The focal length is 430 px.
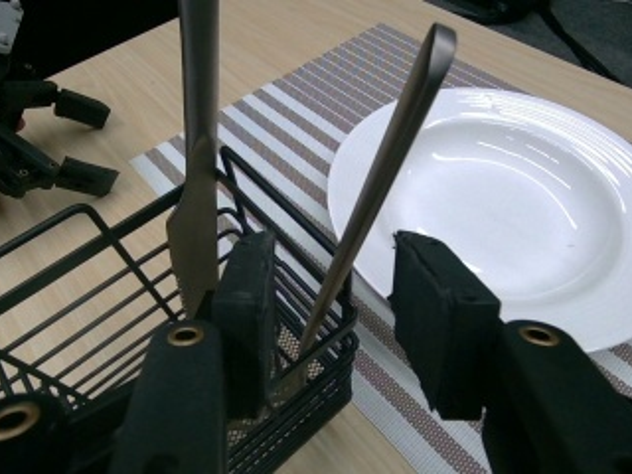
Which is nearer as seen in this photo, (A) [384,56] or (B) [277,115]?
(B) [277,115]

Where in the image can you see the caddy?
[78,267]

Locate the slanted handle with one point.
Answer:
(384, 186)

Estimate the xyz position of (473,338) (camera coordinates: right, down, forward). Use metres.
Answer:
(0.026, 0.017, 0.073)

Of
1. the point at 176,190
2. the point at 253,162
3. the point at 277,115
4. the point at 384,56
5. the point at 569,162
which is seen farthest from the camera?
the point at 384,56

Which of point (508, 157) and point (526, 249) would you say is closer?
point (526, 249)

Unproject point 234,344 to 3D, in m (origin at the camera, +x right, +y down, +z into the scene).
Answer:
(-0.014, 0.018, 0.071)

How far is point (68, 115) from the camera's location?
0.35 meters

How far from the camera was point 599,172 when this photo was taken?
28.9cm

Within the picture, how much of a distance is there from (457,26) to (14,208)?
44.6cm

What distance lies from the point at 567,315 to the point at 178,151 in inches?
11.76

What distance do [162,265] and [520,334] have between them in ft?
0.85

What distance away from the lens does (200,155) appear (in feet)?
0.48

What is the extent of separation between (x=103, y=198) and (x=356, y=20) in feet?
1.05

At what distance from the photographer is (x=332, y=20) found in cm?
46.4

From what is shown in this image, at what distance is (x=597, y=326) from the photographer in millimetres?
223

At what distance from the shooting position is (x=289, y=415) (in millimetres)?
162

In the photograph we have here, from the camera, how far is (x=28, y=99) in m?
0.32

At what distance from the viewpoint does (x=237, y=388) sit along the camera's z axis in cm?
7.3

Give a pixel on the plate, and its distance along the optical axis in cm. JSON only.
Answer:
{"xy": [520, 198], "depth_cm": 30.4}
